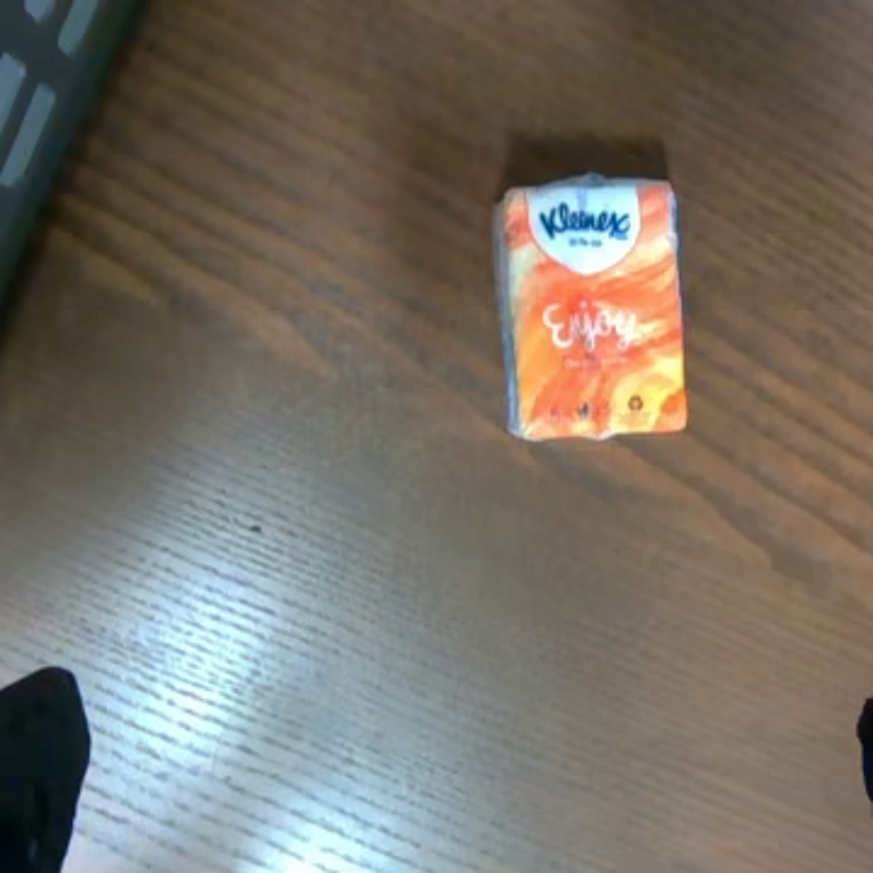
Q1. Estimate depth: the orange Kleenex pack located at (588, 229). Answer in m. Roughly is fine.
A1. That's 0.23 m.

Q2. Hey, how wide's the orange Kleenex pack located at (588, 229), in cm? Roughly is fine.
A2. My estimate is 5 cm.

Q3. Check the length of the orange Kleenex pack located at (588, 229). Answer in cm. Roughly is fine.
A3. About 8 cm, I think.

